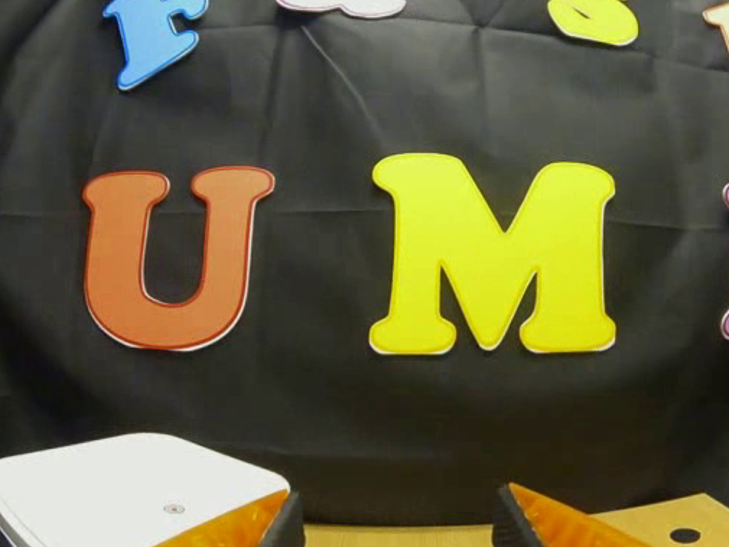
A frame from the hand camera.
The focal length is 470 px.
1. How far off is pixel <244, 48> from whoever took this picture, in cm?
67.4 cm
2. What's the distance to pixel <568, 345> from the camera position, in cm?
58.2 cm
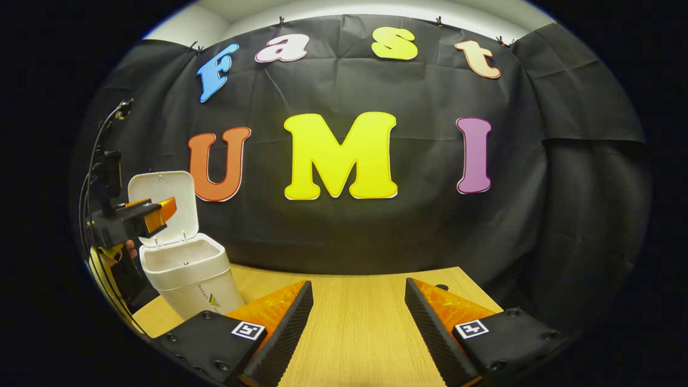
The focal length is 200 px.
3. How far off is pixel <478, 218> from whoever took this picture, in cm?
60.4 cm
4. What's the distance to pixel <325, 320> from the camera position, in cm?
43.4 cm
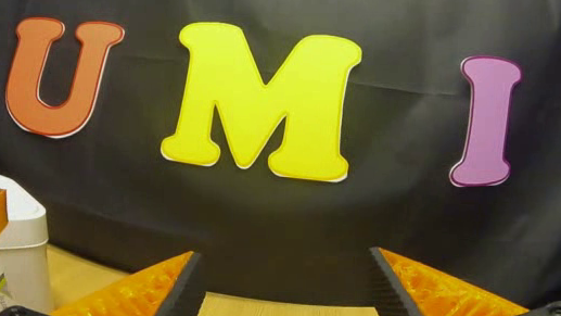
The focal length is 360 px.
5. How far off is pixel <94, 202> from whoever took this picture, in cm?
68.0 cm
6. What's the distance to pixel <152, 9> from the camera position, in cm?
66.4 cm
